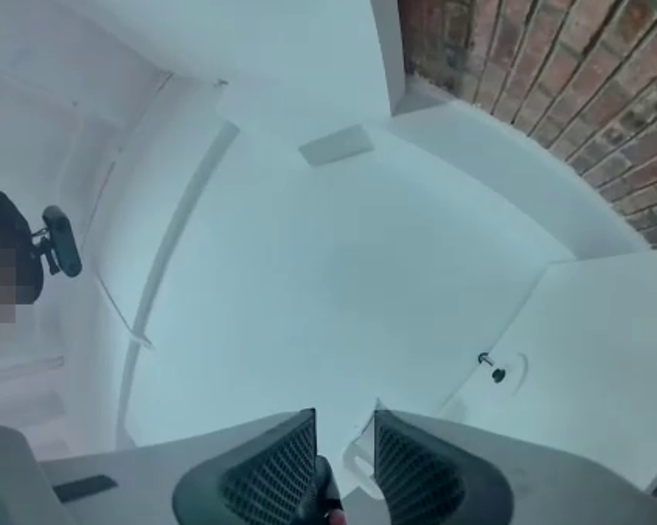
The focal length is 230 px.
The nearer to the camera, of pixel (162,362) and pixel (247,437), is pixel (247,437).
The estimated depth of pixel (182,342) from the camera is 38.8 in.
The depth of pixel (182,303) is 39.3 in.
